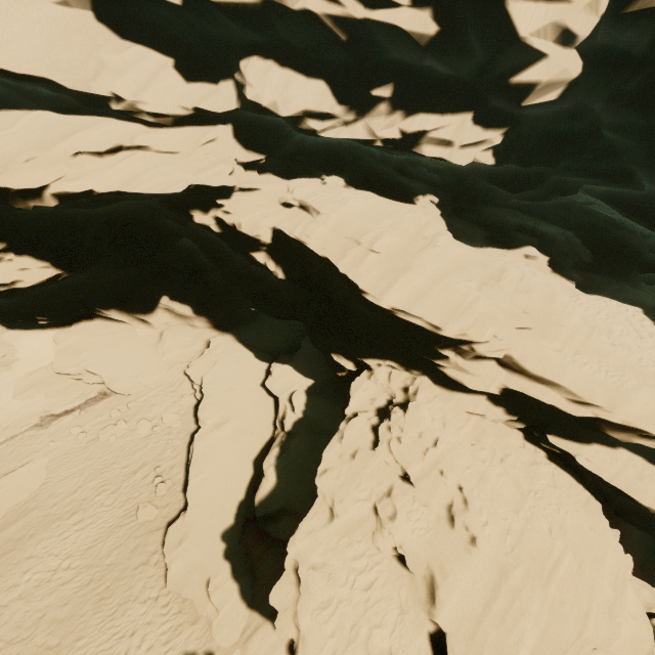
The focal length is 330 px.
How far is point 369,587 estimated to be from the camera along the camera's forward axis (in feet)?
26.6

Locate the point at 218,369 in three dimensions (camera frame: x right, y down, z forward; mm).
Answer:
(-6271, 2444, 18844)

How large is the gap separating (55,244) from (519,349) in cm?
1811

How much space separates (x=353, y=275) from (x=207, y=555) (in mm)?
10934

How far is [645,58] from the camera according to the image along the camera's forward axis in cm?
938

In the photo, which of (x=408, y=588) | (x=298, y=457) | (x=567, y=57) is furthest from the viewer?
(x=298, y=457)

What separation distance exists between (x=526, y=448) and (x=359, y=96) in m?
13.2

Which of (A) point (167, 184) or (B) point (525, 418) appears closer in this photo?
(A) point (167, 184)

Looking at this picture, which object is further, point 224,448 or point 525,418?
point 224,448

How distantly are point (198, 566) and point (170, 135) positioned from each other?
1475cm

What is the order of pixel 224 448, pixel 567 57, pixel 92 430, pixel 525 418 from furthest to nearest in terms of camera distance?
pixel 92 430
pixel 224 448
pixel 525 418
pixel 567 57

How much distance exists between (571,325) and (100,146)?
16.4 m

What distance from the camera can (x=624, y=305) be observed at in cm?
1383

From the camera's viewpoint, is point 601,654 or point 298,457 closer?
point 601,654

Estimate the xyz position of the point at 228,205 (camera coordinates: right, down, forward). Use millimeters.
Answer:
(-3550, -4397, 11773)

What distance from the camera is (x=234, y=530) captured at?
12.2 meters

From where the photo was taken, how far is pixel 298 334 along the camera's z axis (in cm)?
2184

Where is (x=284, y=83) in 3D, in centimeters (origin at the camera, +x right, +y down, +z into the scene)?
(-133, -748, 1004)

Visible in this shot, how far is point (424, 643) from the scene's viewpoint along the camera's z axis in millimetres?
7391

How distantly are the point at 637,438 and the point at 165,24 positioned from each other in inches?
747

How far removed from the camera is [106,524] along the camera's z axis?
1298 centimetres

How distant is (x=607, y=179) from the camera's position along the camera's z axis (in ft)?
43.4

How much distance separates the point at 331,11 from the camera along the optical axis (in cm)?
863
